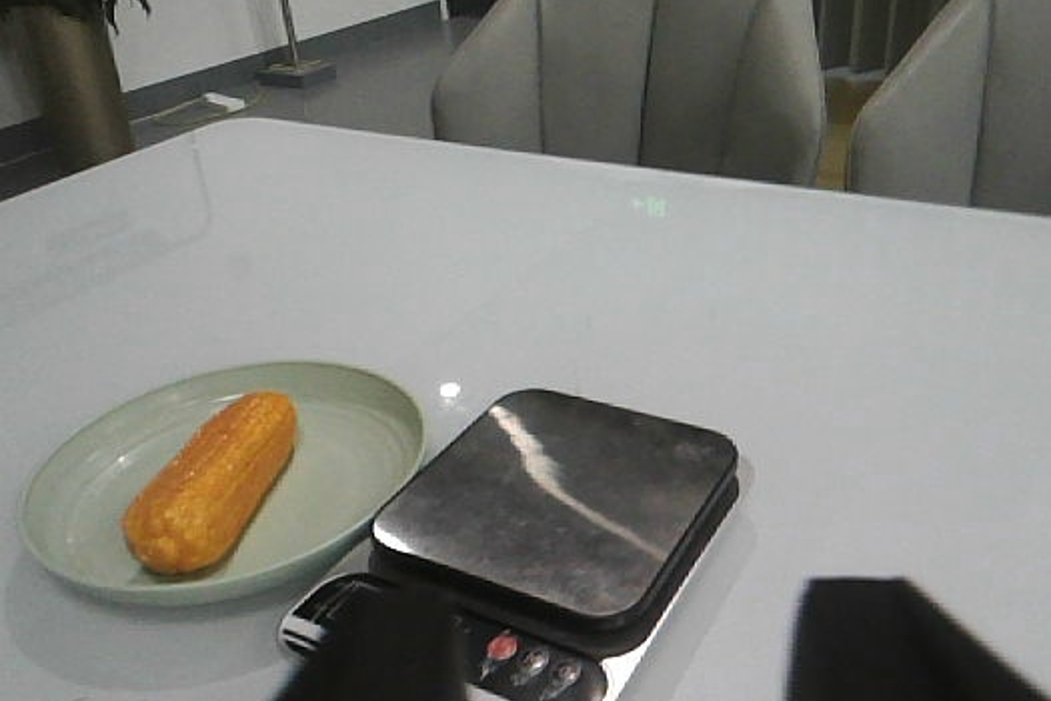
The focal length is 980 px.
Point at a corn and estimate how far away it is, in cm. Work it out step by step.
Position in the image: (193, 511)
Endpoints: (182, 450), (252, 515)
Apparent size = √((252 - 182)² + (515 - 450)²) = 96 px
Real size ≈ 4.8 cm
Depth = focal length · real size / apparent size = 980 · 4.8 / 96 = 49.0 cm
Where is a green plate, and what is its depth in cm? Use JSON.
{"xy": [361, 439], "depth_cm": 56.0}
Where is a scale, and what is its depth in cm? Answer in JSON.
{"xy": [561, 521], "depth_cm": 44.4}
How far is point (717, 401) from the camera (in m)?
0.598
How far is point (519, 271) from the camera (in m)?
0.767
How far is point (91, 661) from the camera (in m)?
0.438
